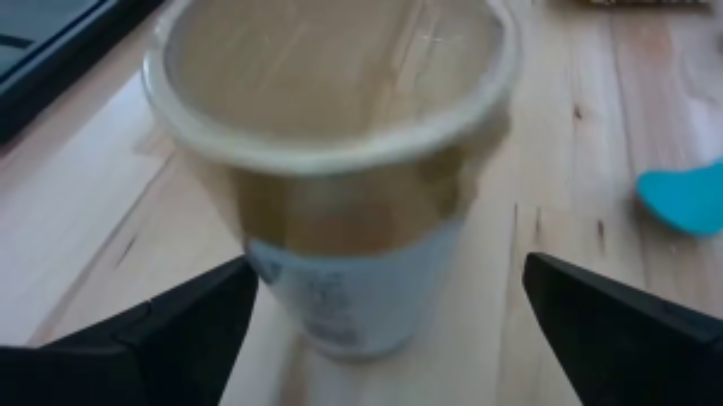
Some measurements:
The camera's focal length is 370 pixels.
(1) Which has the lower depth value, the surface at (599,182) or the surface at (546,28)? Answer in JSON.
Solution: {"answer": "surface at (599,182)"}
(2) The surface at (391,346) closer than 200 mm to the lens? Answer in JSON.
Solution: {"answer": true}
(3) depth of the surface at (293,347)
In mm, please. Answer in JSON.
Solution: {"answer_mm": 136}
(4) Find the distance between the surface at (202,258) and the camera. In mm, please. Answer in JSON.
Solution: {"answer_mm": 157}
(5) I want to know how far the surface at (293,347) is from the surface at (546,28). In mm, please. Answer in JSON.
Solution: {"answer_mm": 257}
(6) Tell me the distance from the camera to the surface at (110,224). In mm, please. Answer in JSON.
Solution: {"answer_mm": 168}
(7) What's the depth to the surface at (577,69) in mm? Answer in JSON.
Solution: {"answer_mm": 223}
